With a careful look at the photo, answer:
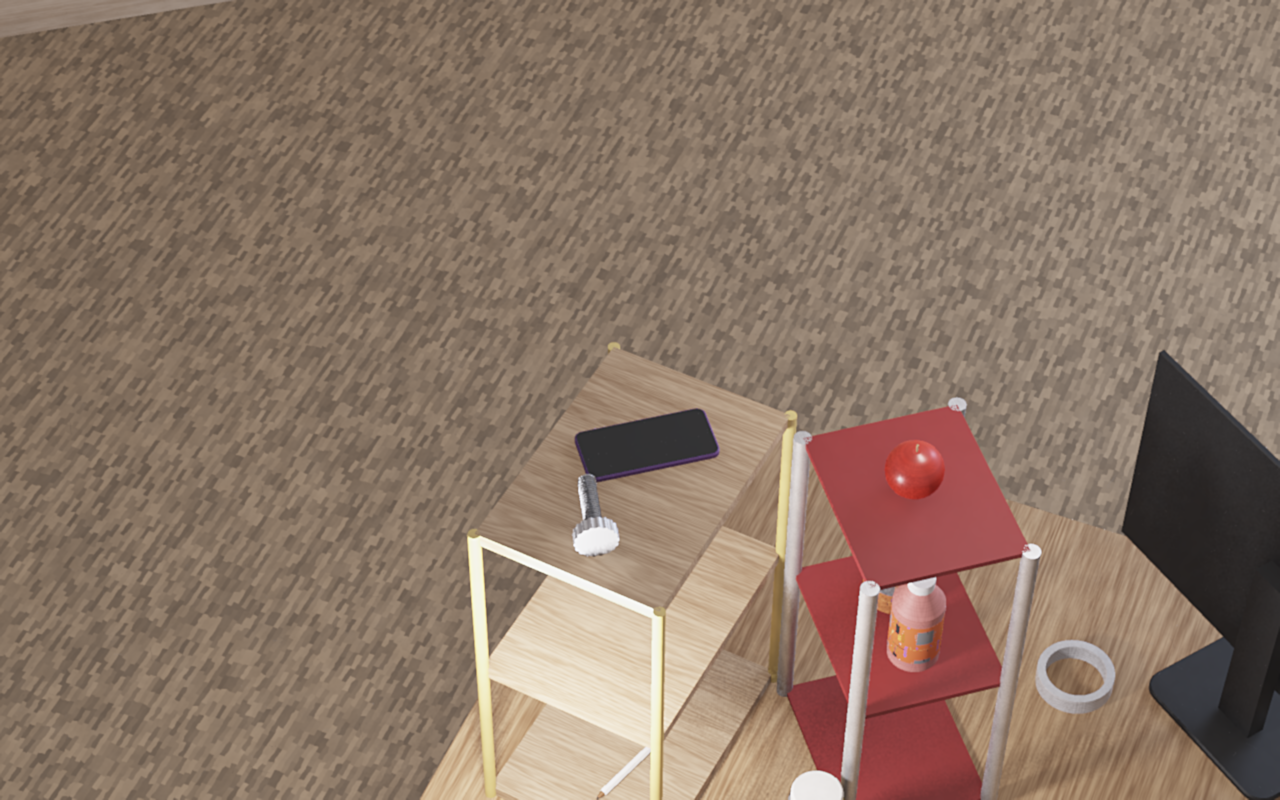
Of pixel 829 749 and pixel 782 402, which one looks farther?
pixel 782 402

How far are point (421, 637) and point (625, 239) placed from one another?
1002mm

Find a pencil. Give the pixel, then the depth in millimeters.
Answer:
(624,772), 3229 millimeters

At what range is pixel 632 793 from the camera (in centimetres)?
321.9

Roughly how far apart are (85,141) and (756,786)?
2.54 metres

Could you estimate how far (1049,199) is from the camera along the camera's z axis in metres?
5.15

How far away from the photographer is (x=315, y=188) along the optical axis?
203.23 inches

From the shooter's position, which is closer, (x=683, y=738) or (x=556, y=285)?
(x=683, y=738)

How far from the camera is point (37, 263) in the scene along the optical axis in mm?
5020

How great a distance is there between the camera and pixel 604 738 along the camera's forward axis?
327.3cm

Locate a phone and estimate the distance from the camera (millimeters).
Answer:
(647, 445), 2954 millimeters

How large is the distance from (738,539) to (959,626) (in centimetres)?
28.0

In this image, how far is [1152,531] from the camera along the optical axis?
3.34m

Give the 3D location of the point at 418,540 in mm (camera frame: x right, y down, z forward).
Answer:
(-377, 239, 4569)

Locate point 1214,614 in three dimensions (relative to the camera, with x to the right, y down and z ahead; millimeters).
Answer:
(703, 262, 3287)

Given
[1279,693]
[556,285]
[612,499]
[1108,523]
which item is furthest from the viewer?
[556,285]

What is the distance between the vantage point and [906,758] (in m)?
3.27

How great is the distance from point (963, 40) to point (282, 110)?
138.3 cm

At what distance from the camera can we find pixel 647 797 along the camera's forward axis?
321.5cm
